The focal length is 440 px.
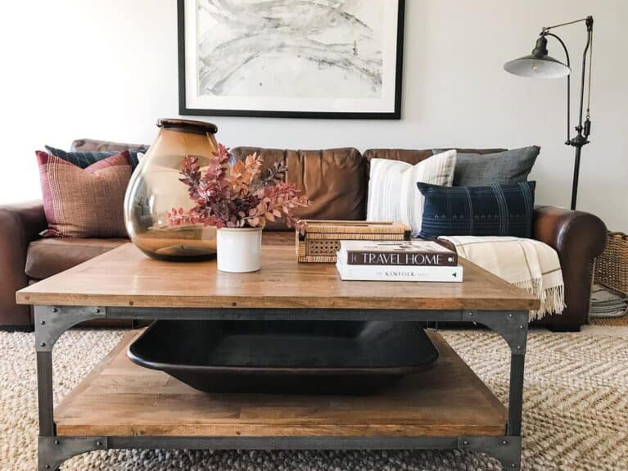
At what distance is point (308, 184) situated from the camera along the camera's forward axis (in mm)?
2303

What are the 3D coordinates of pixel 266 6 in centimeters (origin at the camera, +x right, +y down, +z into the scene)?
(-27, -132, 253)

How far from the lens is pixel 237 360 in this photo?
40.5 inches

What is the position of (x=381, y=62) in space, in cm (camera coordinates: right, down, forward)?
(40, -102, 260)

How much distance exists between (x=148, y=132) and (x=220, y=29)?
0.73 meters

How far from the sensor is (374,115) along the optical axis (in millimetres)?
2625

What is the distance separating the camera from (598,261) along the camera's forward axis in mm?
2376

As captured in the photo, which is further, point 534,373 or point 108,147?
point 108,147

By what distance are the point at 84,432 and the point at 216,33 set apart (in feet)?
7.60

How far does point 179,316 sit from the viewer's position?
807 mm

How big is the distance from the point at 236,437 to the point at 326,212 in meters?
1.57

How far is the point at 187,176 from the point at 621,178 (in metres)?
2.76

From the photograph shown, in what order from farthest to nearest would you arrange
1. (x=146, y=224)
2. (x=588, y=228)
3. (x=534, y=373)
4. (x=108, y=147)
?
(x=108, y=147) > (x=588, y=228) > (x=534, y=373) > (x=146, y=224)

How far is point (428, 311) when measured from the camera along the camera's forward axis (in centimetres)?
82

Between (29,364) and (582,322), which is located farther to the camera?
(582,322)

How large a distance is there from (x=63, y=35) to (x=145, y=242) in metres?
2.09

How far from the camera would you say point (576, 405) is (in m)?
1.29

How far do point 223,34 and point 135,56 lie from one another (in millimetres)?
527

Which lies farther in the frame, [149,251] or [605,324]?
[605,324]

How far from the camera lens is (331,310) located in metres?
0.82

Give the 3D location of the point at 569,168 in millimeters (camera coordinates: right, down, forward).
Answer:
(1547, -407, 2669)

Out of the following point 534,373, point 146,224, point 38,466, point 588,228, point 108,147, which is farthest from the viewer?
point 108,147

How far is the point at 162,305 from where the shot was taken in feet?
2.58
